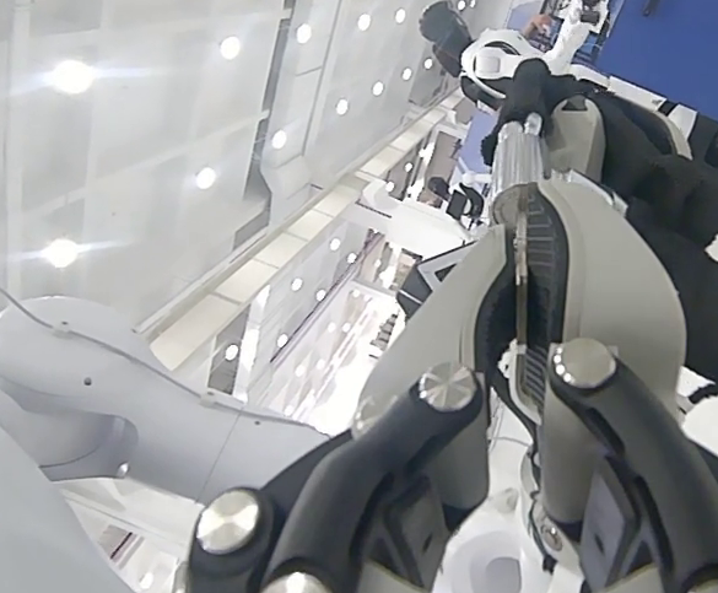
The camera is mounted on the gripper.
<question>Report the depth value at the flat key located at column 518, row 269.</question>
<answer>~11.5 centimeters.</answer>
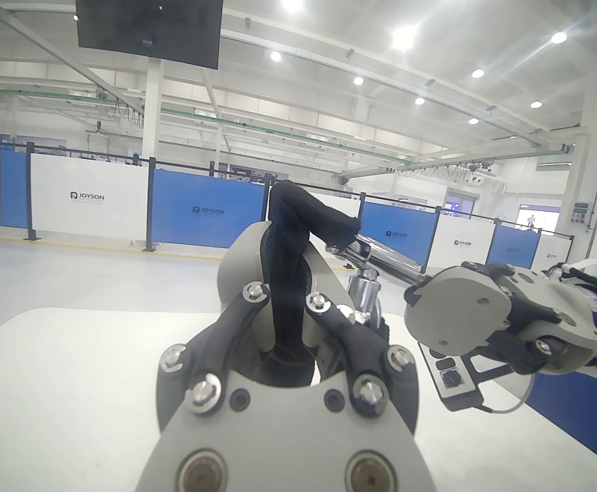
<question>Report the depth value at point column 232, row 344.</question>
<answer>~7.6 centimeters.</answer>
